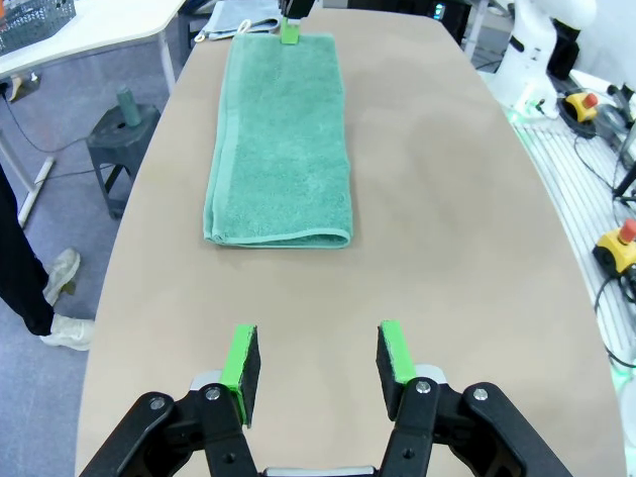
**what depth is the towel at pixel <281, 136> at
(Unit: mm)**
496

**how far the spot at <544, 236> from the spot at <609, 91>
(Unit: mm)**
913

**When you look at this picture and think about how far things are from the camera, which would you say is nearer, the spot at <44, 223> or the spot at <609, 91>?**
spot at <609, 91>

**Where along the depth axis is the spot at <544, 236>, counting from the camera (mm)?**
432

